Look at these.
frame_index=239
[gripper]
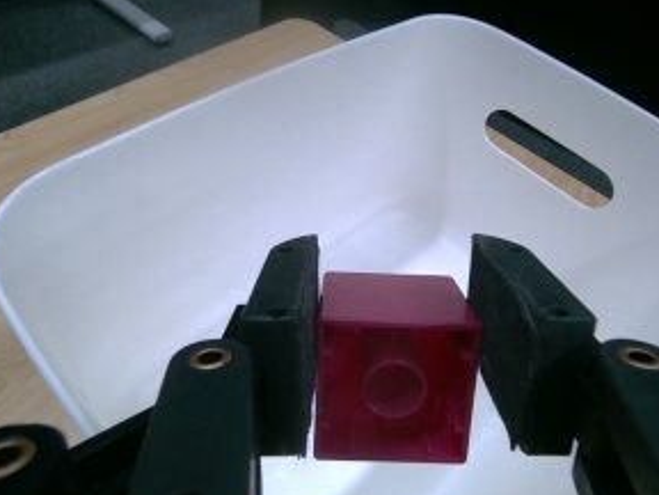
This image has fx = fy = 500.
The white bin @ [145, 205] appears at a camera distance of 19.9 centimetres.
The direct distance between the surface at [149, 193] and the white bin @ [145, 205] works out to 0.5 centimetres.
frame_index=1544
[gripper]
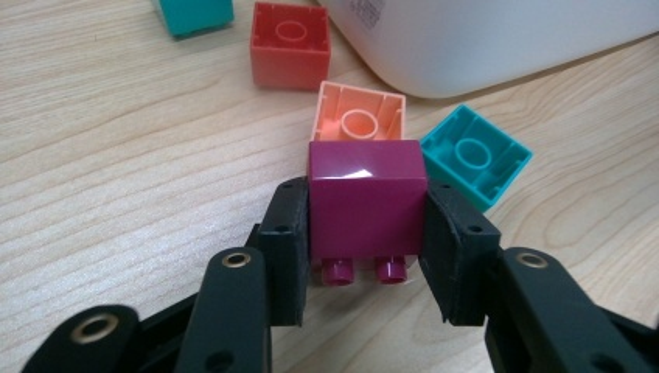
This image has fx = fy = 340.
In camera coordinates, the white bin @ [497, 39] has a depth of 12.3 centimetres.
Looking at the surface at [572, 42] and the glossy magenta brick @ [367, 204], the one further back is the surface at [572, 42].
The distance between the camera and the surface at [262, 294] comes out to 5.9 centimetres.
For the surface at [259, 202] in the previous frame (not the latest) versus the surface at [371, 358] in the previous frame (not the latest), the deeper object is the surface at [259, 202] in the previous frame (not the latest).
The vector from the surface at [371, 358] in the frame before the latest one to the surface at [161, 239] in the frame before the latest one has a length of 15.8 centimetres.
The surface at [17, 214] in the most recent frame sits 11.0 centimetres from the camera.
